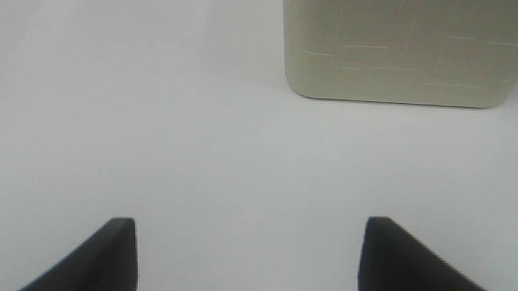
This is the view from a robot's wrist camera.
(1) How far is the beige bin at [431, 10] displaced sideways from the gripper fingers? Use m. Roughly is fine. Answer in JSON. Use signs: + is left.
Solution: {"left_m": -0.15}
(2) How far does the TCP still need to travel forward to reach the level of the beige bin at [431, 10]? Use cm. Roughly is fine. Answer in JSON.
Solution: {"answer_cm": 27}
